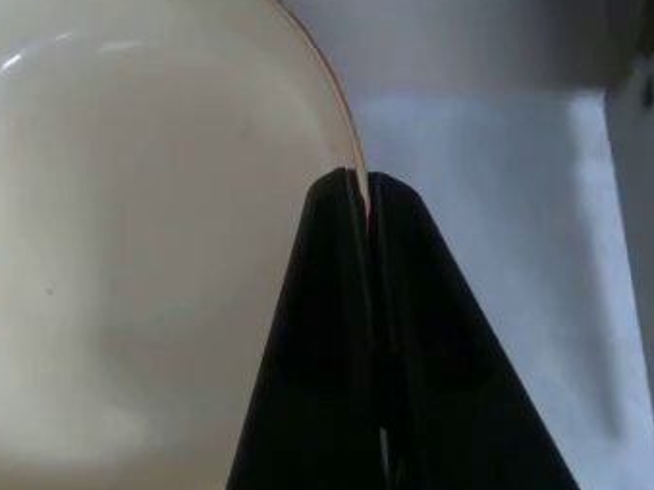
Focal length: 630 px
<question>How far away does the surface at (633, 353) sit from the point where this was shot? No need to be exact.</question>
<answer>About 27 inches</answer>
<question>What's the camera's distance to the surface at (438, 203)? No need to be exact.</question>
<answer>About 29 inches</answer>
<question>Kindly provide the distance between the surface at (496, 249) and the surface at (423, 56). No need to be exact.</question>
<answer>About 9 inches</answer>
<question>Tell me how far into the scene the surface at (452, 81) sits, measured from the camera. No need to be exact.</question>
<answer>About 25 inches</answer>
